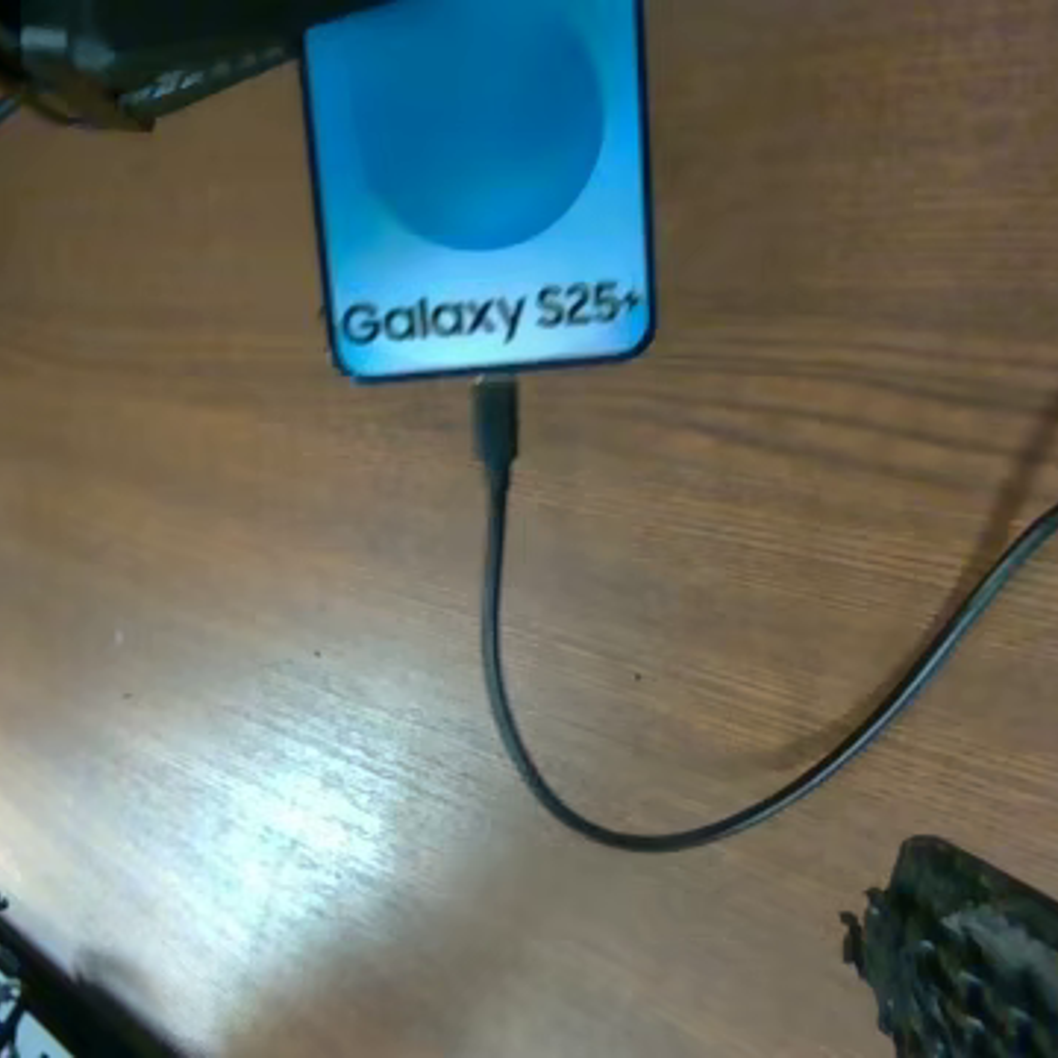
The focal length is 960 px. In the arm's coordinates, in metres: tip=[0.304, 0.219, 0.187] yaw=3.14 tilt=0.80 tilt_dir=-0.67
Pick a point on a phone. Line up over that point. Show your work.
Phone: pixel (474, 98)
Where the gripper would land: (910, 683)
Error right in the picture: about -0.061 m
Error up in the picture: about 0.131 m
Picture right, in the arm's axes = (cos(yaw), sin(yaw)) = (cos(3.14), sin(3.14)) = (-1.000, 0.002)
Picture up, in the arm's axes = (-sin(yaw), cos(yaw)) = (-0.002, -1.000)
Move = error right * picture right + error up * picture up = -0.061 * (-1.000, 0.002) + 0.131 * (-0.002, -1.000) = (0.061, -0.131) m
Target = tip + move = (0.304, 0.219) + (0.061, -0.131) = (0.365, 0.088) m
Length of the move = sqrt(0.061^2 + (-0.131)^2) = 0.145 m
Lined up to begin with (within 0.02 m)? 0.145 >= 0.02, so no
